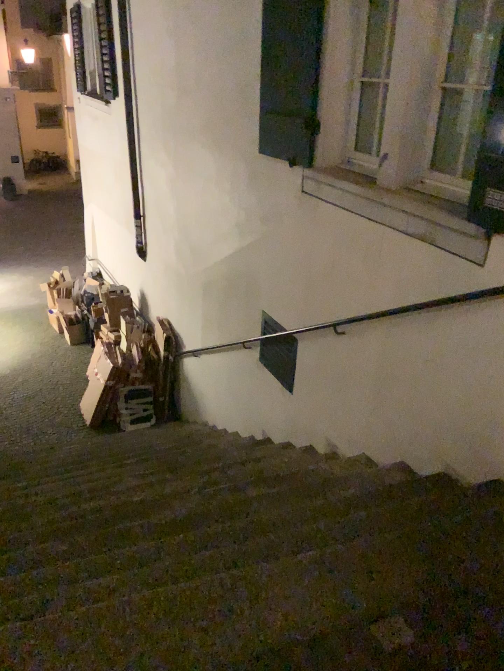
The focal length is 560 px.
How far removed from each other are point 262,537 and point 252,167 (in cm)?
298

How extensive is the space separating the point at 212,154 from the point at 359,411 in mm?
2623

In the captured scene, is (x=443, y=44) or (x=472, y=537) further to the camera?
(x=443, y=44)

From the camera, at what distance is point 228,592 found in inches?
64.1

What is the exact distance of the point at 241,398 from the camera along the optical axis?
497 centimetres

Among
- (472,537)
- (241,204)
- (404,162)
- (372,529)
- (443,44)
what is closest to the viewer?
(472,537)

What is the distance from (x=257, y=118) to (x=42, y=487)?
2999 millimetres

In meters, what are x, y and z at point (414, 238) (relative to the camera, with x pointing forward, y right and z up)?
(2.74, 0.81, 0.44)

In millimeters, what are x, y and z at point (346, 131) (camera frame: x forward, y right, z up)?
(3371, 578, 1194)

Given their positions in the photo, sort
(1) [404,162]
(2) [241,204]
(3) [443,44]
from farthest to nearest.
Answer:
(2) [241,204]
(1) [404,162]
(3) [443,44]

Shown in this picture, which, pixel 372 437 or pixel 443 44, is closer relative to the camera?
pixel 443 44

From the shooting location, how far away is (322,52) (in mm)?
3217

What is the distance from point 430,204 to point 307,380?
1700 millimetres

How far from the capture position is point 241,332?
4852mm

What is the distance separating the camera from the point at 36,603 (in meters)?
1.80

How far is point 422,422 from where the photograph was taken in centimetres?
287

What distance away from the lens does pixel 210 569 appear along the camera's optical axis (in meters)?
1.89

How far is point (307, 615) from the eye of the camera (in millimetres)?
1572

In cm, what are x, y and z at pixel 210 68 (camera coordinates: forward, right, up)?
(446, -33, 208)

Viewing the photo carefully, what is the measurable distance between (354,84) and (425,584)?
2.70 meters

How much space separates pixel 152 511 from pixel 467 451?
61.1 inches

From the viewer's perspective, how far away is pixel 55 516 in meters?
3.00

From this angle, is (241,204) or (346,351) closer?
(346,351)
